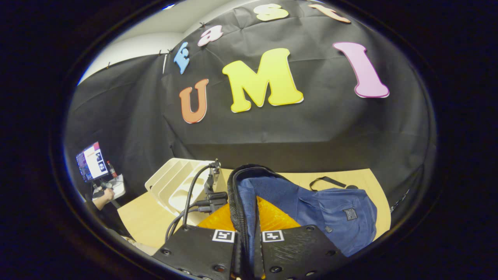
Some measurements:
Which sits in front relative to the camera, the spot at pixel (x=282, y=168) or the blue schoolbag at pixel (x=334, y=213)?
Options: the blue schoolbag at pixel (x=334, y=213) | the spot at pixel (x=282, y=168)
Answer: the blue schoolbag at pixel (x=334, y=213)
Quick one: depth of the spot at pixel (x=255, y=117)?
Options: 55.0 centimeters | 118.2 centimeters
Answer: 55.0 centimeters
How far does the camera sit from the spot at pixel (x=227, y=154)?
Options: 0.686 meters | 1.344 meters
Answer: 0.686 meters
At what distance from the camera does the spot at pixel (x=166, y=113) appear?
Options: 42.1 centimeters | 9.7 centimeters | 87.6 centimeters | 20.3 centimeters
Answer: 87.6 centimeters
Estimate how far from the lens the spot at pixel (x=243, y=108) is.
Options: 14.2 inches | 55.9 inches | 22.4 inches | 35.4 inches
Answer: 22.4 inches
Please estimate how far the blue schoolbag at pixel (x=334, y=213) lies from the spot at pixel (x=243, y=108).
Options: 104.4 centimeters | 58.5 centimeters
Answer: 58.5 centimeters
